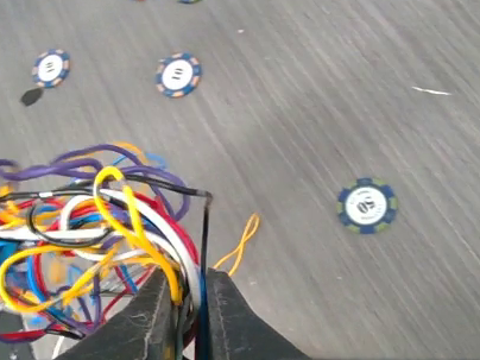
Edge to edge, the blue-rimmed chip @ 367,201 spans 4.0 centimeters.
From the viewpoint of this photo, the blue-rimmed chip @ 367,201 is 35.9 centimeters away.
